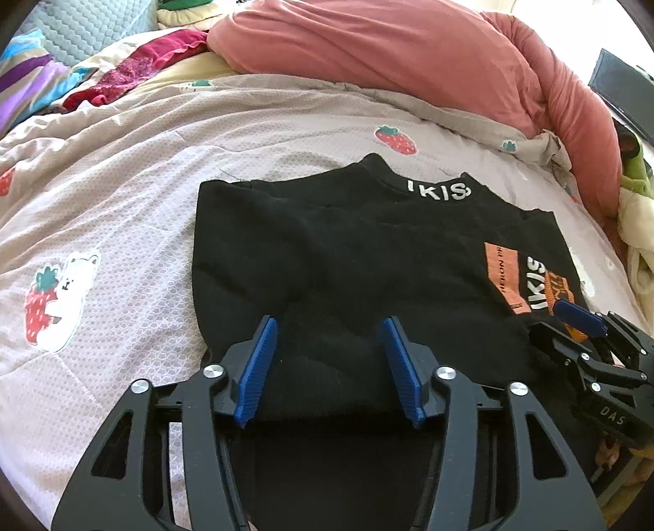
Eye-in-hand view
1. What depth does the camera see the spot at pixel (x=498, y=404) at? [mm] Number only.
61
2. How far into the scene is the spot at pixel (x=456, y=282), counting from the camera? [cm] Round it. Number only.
17
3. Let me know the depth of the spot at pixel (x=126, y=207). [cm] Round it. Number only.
17
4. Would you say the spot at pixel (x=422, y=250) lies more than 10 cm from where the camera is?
yep
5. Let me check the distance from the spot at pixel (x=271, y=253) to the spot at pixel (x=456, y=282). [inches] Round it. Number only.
5
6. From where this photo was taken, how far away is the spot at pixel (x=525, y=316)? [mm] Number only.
157
